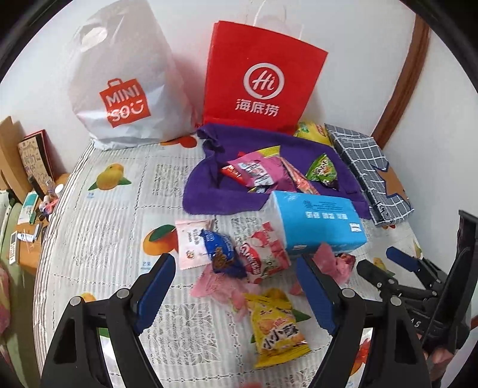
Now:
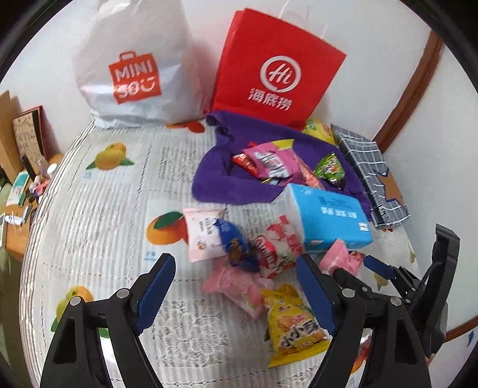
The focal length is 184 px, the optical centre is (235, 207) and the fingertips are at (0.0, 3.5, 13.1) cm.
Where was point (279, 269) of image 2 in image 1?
[265, 274]
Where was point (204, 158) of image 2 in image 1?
[192, 173]
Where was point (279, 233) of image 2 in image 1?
[262, 240]
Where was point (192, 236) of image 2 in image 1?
[182, 247]
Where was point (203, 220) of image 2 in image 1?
[191, 231]
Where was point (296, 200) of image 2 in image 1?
[279, 206]
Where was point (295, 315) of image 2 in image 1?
[276, 319]
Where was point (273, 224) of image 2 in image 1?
[257, 232]
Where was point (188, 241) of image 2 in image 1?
[179, 251]
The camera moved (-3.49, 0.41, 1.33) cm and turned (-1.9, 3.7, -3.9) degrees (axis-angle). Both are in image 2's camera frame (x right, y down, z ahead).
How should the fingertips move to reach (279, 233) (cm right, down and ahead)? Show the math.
In image 1: (262, 240)
Lens distortion: small
With the camera's turn undone = (262, 240) rotated by (1.9, -3.7, 3.9) degrees = (248, 235)
Disparity in x = 248 - 279 = -31 px
Pixels from centre = 248 - 235 = 13 px
Depth = (focal length · move right - pixels from centre · move ahead) / disparity = (184 · (-3.49) - 13 · 1.33) / (-31) = (-642.16 - 17.29) / (-31) = -659.45 / (-31) = 21.3 cm
Right of the camera = (x - centre x) · depth / focal length = (279 - 235) · 21.3 / 184 = 5.1 cm
Down from the camera = (y - centre y) · depth / focal length = (233 - 207) · 21.3 / 184 = 3.0 cm
From the fingertips = (right, down, depth) - fingertips = (5.1, 3.0, 21.3) - (0.0, 3.5, 13.1) = (5.1, -0.5, 8.2) cm
Between the fingers? no
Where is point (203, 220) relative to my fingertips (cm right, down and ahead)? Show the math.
In image 1: (191, 231)
Lens distortion: small
With the camera's turn undone = (191, 231) rotated by (1.9, -3.7, 3.9) degrees = (177, 222)
Disparity in x = 177 - 203 = -26 px
Pixels from centre = 177 - 235 = -58 px
Depth = (focal length · move right - pixels from centre · move ahead) / disparity = (184 · (-3.49) - (-58) · 1.33) / (-26) = (-642.16 - (-77.14)) / (-26) = -565.02 / (-26) = 21.7 cm
Right of the camera = (x - centre x) · depth / focal length = (203 - 235) · 21.7 / 184 = -3.8 cm
Down from the camera = (y - centre y) · depth / focal length = (220 - 207) · 21.7 / 184 = 1.5 cm
From the fingertips = (right, down, depth) - fingertips = (-3.8, 1.5, 21.7) - (0.0, 3.5, 13.1) = (-3.8, -2.0, 8.6) cm
Between the fingers? no
